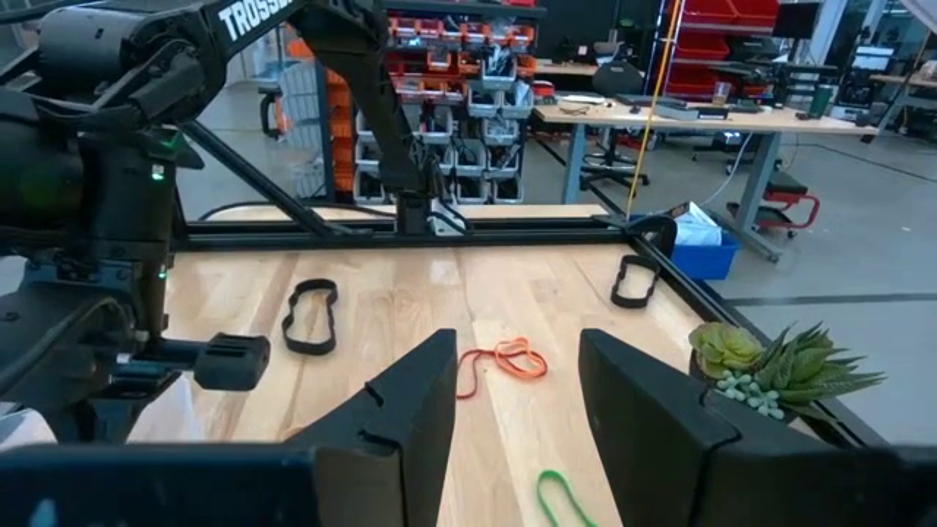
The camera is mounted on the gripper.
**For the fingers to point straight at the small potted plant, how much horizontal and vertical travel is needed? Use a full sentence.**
The end effector points straight at the small potted plant after shifting 9.4 in right and 6.5 in down.

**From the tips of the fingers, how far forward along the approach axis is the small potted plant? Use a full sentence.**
In the pointing direction, the distance still to close between the jaws and the small potted plant is 9.2 in.

